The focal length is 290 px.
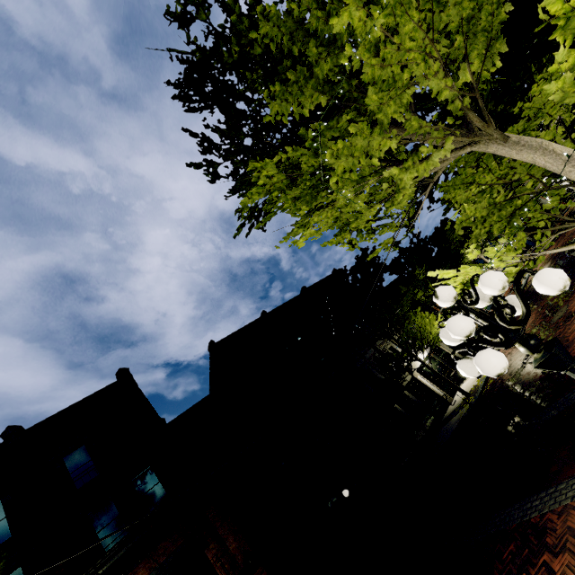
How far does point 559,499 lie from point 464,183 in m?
6.60

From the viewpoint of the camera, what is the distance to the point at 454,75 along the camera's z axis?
14.7 ft

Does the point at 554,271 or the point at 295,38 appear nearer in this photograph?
the point at 554,271

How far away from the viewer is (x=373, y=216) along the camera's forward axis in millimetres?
5418

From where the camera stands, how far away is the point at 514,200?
4262mm

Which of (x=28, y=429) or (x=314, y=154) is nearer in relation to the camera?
(x=314, y=154)

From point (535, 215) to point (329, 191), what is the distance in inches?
132

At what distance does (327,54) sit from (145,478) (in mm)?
17379

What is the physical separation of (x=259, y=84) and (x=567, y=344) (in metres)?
13.0

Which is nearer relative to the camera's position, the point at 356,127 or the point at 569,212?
the point at 356,127

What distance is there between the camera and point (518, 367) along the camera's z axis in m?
13.3

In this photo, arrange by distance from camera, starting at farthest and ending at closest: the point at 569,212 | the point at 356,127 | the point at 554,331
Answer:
the point at 569,212
the point at 554,331
the point at 356,127

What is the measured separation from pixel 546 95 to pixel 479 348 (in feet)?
13.1

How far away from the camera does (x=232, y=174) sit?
281 inches

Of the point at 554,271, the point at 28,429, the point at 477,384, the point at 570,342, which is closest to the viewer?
the point at 554,271

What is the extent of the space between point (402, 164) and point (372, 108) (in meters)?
0.92

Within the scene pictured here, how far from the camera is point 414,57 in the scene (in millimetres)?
3312

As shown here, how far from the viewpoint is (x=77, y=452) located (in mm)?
14070

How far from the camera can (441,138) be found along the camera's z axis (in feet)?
11.8

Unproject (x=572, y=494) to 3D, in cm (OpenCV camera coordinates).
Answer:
(555, 403, 559)

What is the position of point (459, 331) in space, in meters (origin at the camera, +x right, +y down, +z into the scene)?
(1.63, 0.41, 2.72)

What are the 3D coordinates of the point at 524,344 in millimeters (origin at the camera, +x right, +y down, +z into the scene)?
(2274, 548, 2762)

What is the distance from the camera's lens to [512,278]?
4.52 m
